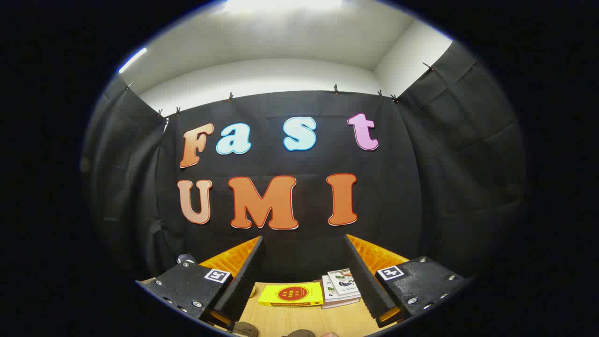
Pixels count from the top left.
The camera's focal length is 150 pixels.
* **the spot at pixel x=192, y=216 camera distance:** 0.770 meters
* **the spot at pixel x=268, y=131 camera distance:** 0.909 meters
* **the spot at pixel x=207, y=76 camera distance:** 1.345 meters
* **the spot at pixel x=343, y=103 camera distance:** 0.988 meters
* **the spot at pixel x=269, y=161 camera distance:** 0.850 meters
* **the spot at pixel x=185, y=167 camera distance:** 0.861 meters
